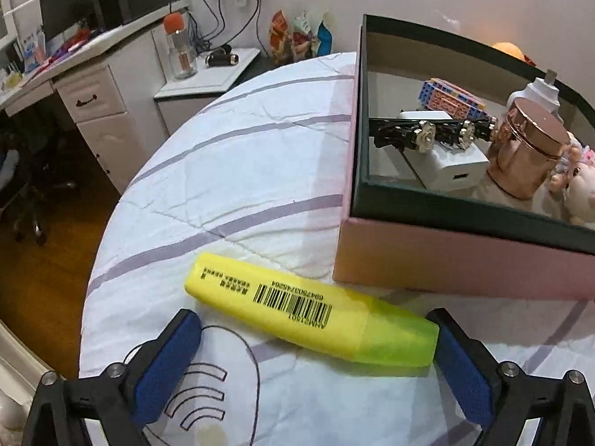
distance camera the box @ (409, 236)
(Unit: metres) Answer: 0.082 metres.
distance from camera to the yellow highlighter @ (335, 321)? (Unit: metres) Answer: 0.093 metres.
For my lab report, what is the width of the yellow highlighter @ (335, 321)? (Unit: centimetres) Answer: 2.5 centimetres.
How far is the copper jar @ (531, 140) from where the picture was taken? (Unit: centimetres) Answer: 11.1 centimetres.
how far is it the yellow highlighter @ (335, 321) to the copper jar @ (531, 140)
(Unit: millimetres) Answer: 144 millimetres.
